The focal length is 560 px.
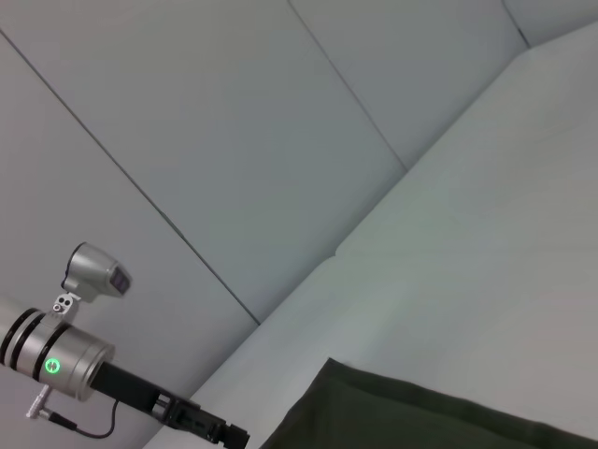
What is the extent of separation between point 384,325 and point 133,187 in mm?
424

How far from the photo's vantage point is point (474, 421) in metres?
0.419

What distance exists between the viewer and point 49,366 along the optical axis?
1.577ft

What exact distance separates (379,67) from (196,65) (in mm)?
330

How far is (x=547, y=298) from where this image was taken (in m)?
0.476

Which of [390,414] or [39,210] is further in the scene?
[39,210]

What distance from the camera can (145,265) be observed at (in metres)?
0.827

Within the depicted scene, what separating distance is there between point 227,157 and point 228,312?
24.1 centimetres

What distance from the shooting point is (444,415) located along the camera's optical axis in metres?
0.444

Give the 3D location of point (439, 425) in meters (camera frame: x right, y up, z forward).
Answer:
(0.104, -0.153, 0.439)

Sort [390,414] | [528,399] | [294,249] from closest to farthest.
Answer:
[528,399] < [390,414] < [294,249]

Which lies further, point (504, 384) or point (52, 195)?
point (52, 195)

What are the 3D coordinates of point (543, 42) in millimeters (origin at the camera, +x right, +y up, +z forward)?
(464, 358, 1111)

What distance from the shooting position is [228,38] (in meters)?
0.890

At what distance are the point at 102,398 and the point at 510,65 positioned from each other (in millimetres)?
940

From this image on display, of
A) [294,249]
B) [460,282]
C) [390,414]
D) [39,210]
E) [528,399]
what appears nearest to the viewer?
[528,399]

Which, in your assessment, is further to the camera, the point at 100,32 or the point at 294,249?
the point at 294,249

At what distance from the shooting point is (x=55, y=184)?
0.779 m

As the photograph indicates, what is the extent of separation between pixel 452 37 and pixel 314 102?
12.81 inches

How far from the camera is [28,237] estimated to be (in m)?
0.763

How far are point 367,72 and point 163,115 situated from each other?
14.52 inches

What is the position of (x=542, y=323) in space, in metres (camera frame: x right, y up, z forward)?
(0.190, -0.077, 0.457)

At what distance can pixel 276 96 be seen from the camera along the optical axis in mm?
920
